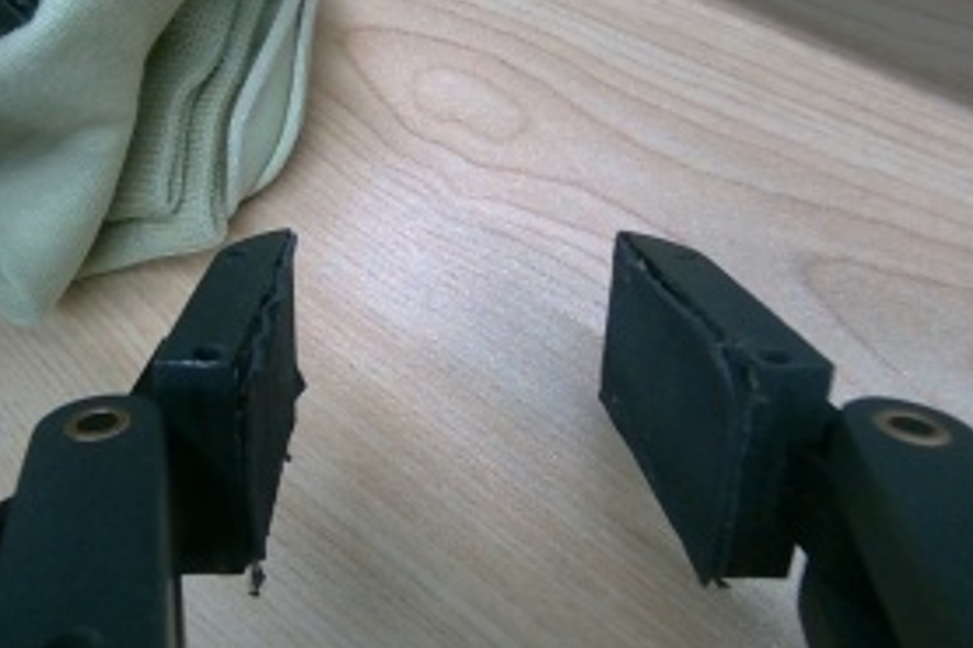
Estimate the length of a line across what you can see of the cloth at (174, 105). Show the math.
True size: about 5.1 cm
Opposite edges: (35, 12), (274, 172)
Size in pixels = sqrt((274 - 35)^2 + (172 - 12)^2) = 288 px
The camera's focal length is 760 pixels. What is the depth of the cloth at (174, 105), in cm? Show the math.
Distance from the camera = focal length * true size / size in pixels = 760 * 5.1 / 288 = 13.5 cm
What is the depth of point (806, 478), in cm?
6.9
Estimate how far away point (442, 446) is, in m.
0.128
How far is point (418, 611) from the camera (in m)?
0.120
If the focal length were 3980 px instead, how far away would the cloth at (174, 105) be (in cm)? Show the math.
Distance from the camera = focal length * true size / size in pixels = 3980 * 5.1 / 288 = 70.5 cm
